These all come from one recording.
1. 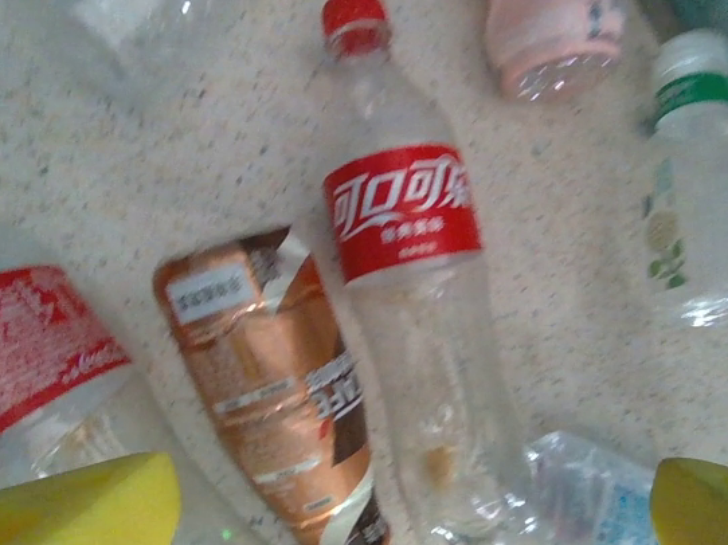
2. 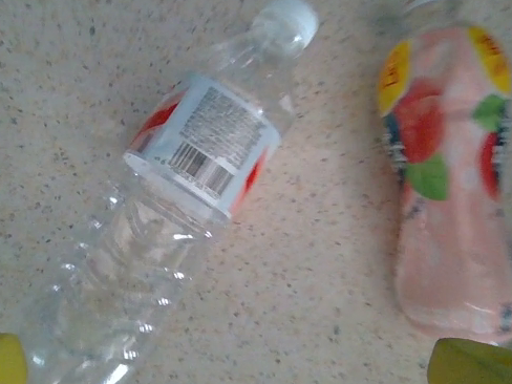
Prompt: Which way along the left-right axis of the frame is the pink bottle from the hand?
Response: right

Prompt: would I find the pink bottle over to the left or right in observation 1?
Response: right

